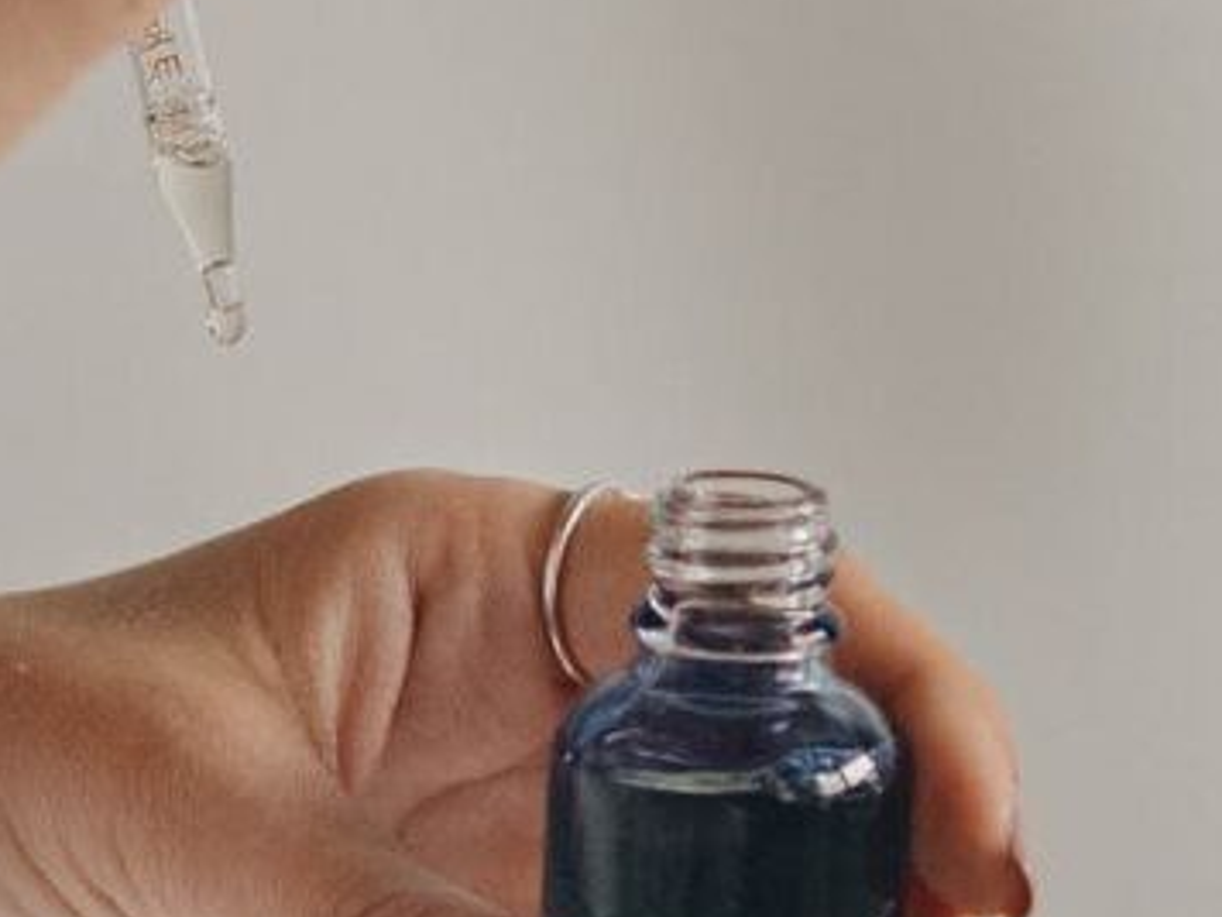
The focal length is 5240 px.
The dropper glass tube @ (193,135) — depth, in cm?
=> 50.0
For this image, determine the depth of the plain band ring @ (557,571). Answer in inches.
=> 22.2
